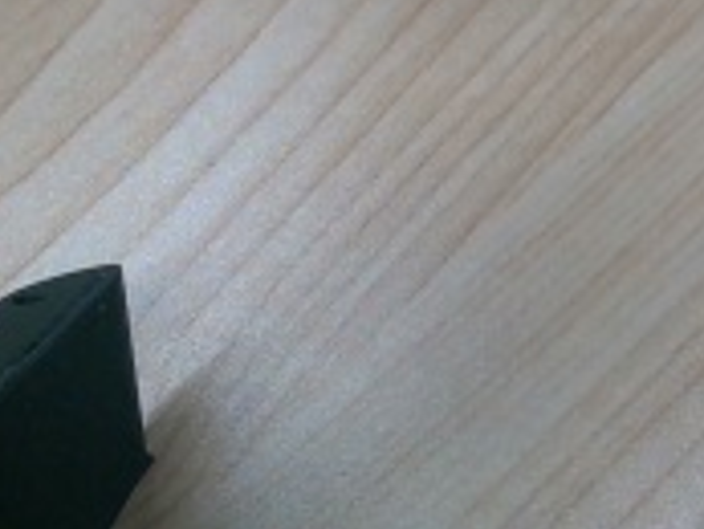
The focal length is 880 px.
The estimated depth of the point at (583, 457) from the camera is 3.9 in.
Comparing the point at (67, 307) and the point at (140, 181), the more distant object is the point at (140, 181).
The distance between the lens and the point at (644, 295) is 4.2 in.
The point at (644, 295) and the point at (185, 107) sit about 2.7 in from each other.
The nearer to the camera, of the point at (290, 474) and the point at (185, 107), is the point at (290, 474).
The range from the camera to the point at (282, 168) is 4.7 in.
